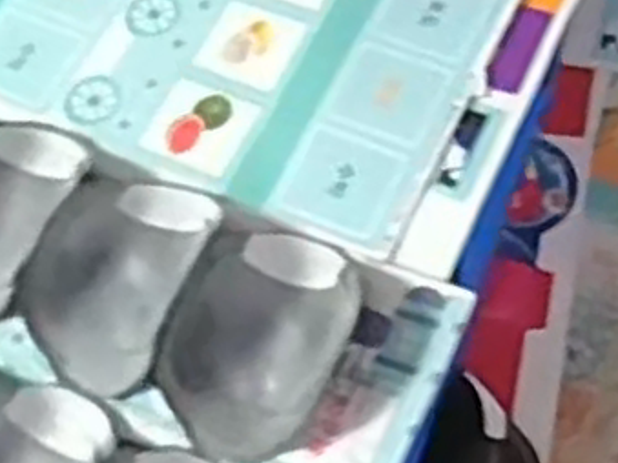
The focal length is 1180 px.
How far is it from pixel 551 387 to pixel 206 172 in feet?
0.981

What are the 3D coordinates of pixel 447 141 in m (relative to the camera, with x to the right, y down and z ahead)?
(0.093, -0.060, 0.788)

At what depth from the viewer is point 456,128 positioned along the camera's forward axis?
2.603ft

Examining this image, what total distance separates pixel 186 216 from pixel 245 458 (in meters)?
0.163

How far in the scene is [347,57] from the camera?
2.721 feet

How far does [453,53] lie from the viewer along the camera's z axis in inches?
32.03

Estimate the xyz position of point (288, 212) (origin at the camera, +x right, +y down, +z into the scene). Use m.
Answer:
(-0.012, -0.013, 0.793)

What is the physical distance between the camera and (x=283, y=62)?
0.841 m

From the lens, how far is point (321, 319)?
0.735 meters

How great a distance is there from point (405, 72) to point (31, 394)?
31.6cm

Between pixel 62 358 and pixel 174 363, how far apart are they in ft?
0.242

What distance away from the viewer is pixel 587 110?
0.972 meters

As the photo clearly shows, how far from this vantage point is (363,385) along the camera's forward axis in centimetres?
72.7

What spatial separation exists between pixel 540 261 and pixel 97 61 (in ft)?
1.202

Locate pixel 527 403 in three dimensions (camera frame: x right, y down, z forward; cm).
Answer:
(16.2, 12.8, 87.0)

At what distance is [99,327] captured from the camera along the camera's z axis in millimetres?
763

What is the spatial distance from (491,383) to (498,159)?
186 mm

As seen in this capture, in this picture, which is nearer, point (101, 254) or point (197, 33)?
point (101, 254)

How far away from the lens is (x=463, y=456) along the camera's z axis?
83.8 centimetres

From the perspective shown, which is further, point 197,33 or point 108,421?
point 197,33
